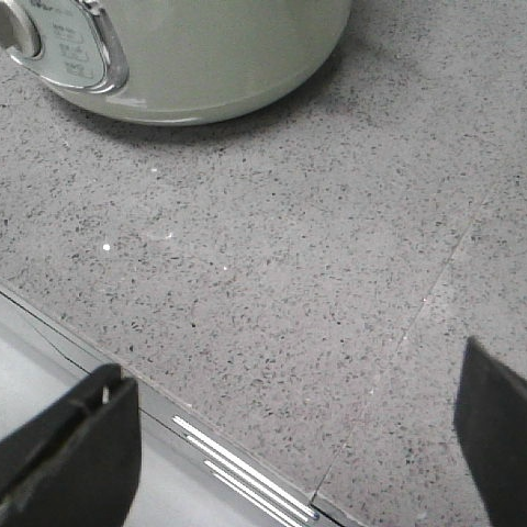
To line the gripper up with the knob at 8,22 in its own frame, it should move 15.5 cm left and 8.3 cm up.
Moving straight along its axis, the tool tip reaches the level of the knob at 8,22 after 22.3 cm.
